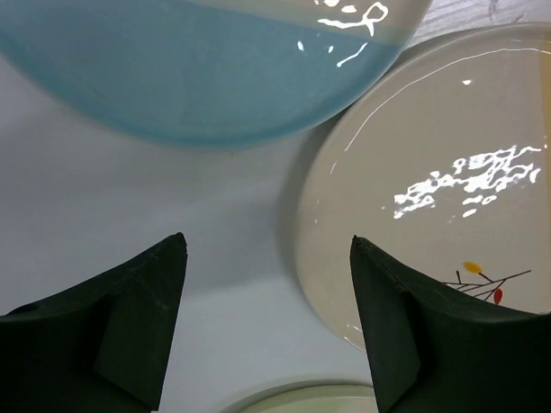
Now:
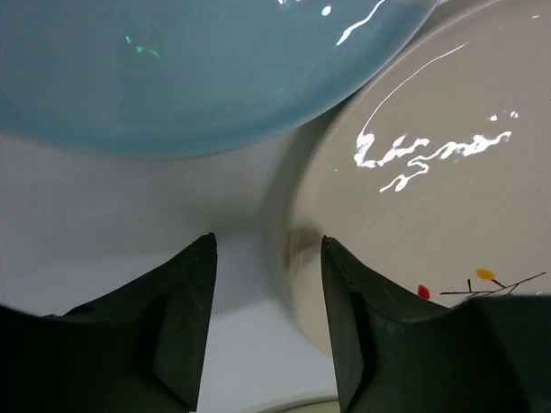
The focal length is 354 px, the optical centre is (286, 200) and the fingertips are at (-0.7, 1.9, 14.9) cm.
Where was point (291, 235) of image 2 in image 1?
[300, 219]
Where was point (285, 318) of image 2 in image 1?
[297, 294]
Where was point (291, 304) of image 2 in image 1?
[301, 281]
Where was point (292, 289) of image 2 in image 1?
[300, 266]
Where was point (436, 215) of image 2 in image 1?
[422, 210]
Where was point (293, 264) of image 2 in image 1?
[301, 245]
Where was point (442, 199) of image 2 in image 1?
[426, 197]
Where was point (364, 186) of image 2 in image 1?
[358, 182]
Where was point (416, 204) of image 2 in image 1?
[404, 200]
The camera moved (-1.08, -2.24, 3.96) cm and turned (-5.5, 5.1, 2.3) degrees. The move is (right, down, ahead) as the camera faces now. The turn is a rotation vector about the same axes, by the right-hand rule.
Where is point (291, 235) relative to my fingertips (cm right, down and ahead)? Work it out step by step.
Match in image 1: (300, 219)
Lens distortion: small
Corrected for the turn = (300, 219) rotated by (5.5, -5.1, -2.3) degrees = (269, 185)
Shift in y = 185 - 235 = -50 px
Pixels from centre = 185 - 200 = -15 px
Depth = (focal length * move down - pixels from centre * move ahead) / shift = (354 * (-2.24) - (-15) * 3.96) / (-50) = (-792.96 - (-59.4)) / (-50) = -733.56 / (-50) = 14.7 cm
Right of the camera = (x - centre x) * depth / focal length = (291 - 286) * 14.7 / 354 = 0.2 cm
Down from the camera = (y - centre y) * depth / focal length = (235 - 200) * 14.7 / 354 = 1.5 cm
Offset = (right, down, depth) - fingertips = (0.2, 1.5, 14.7) - (-0.7, 1.9, 14.9) = (0.9, -0.4, -0.2) cm
Would closing now pinch that exact spot? yes
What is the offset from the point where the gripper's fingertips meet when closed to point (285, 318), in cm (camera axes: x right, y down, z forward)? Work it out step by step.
Match in image 1: (297, 294)
Lens distortion: small
Corrected for the turn = (297, 294) rotated by (5.5, -5.1, -2.3) degrees = (269, 259)
Shift in y = 259 - 318 = -59 px
Pixels from centre = 259 - 200 = 59 px
Depth = (focal length * move down - pixels from centre * move ahead) / shift = (354 * (-2.24) - 59 * 3.96) / (-59) = (-792.96 - 233.64) / (-59) = -1026.6 / (-59) = 17.4 cm
Right of the camera = (x - centre x) * depth / focal length = (285 - 286) * 17.4 / 354 = 0.0 cm
Down from the camera = (y - centre y) * depth / focal length = (318 - 200) * 17.4 / 354 = 5.8 cm
Offset = (right, down, depth) - fingertips = (0.0, 5.8, 17.4) - (-0.7, 1.9, 14.9) = (0.7, 3.9, 2.5) cm
Would closing now pinch that exact spot? no
